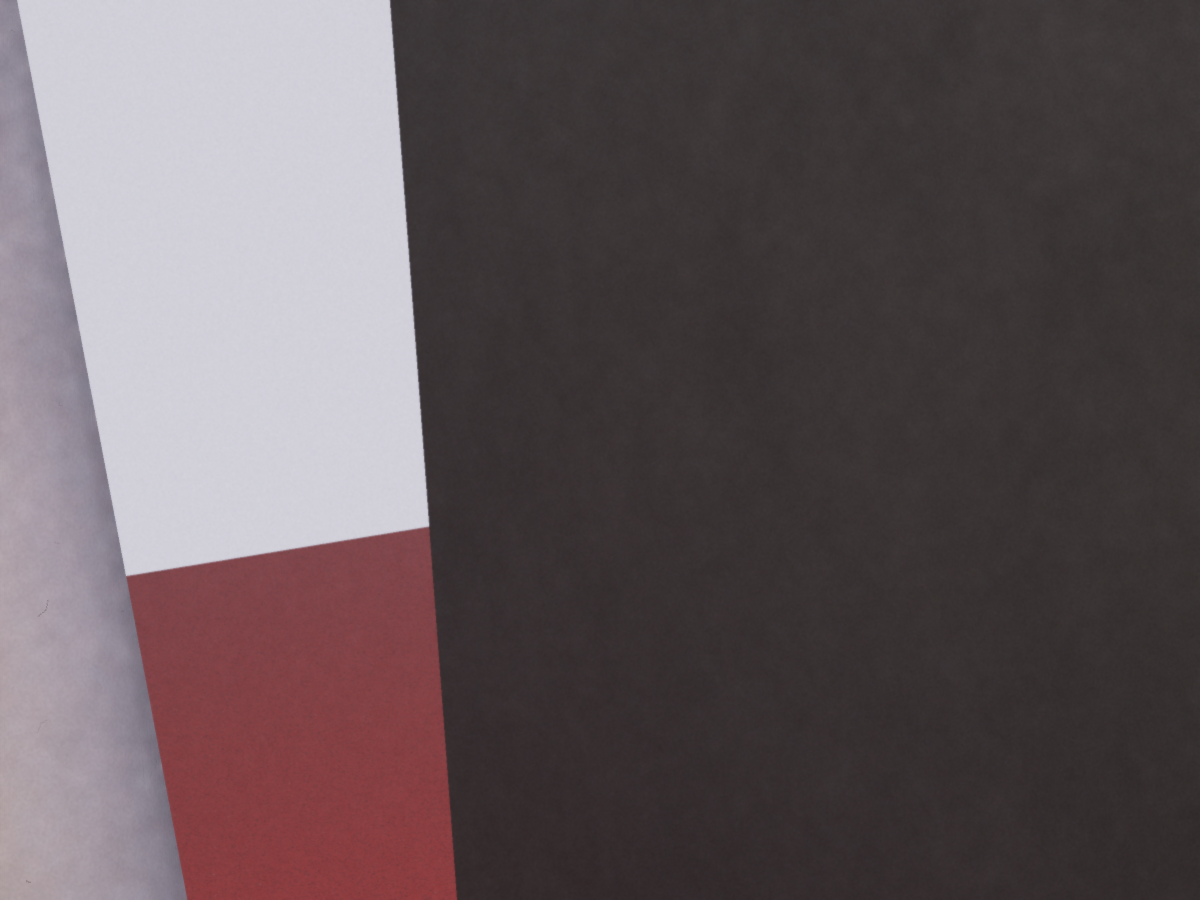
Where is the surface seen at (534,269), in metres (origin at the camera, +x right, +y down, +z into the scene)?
(-0.024, -0.067, 0.967)

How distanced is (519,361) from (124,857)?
516 millimetres

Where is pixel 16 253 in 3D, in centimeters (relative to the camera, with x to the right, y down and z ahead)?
(-10.7, -3.6, 47.9)

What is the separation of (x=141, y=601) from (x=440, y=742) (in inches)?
49.87

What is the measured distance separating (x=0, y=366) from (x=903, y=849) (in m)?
0.399

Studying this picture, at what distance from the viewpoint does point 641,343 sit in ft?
2.948

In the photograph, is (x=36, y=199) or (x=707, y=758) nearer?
(x=36, y=199)

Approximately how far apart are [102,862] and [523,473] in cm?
52.3

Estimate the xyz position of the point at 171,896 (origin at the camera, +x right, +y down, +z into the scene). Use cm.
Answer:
(-8.2, 8.6, 50.0)

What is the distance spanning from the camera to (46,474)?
1.577 ft

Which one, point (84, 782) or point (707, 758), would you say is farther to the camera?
point (707, 758)

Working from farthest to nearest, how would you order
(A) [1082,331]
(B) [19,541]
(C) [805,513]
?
(C) [805,513] > (A) [1082,331] > (B) [19,541]

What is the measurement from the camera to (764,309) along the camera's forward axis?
0.821 meters

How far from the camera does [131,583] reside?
529.3cm

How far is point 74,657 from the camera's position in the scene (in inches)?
19.01

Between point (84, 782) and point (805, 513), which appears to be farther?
point (805, 513)

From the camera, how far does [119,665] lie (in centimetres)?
49.3

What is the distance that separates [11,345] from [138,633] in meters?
4.475

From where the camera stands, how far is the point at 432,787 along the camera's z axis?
3.833 meters

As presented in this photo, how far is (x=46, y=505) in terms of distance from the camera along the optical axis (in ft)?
1.575

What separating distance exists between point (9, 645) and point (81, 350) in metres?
0.060

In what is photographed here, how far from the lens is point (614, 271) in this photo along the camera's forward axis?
90.9cm

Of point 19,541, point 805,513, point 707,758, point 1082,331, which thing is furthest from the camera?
point 707,758
